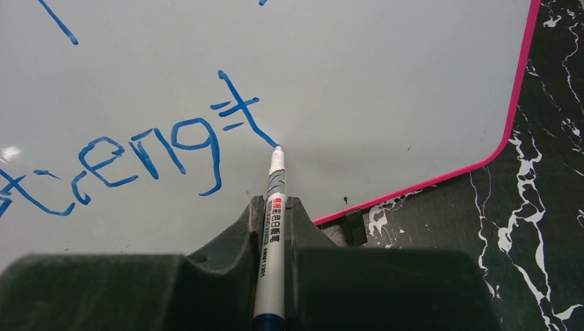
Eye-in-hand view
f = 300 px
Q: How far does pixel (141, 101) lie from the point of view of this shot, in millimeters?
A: roughly 162mm
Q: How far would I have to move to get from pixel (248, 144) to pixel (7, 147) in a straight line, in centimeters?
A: roughly 13.1cm
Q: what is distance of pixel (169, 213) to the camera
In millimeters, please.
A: roughly 204mm
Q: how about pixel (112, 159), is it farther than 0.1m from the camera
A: yes
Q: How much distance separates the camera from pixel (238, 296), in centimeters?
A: roughly 5.3cm
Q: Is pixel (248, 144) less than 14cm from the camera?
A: no
